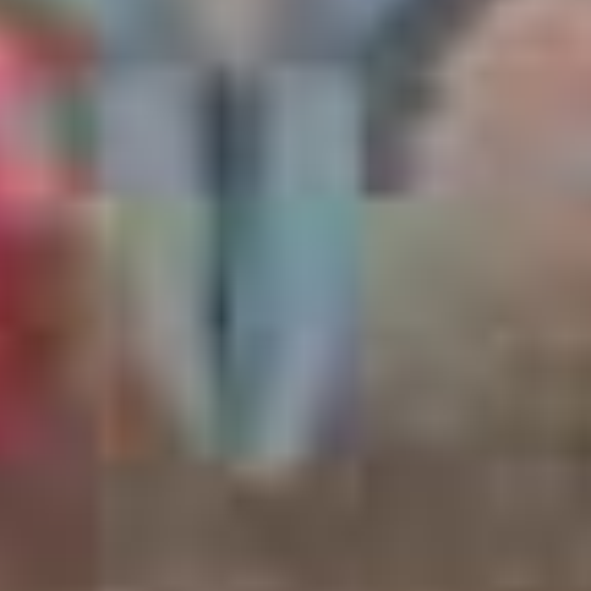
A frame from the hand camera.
Seen from the camera, the spot at pixel x=106, y=533 lies at a depth of twenty centimetres.
In this image, the depth of the spot at pixel x=336, y=385 is roughly twenty-one centimetres.
The depth of the spot at pixel x=533, y=123 is twenty-four centimetres.
The straight-line distance between the spot at pixel x=533, y=123 and the spot at pixel x=106, y=533 is eight centimetres.
The range from the camera to the spot at pixel x=336, y=402 is twenty-one centimetres.
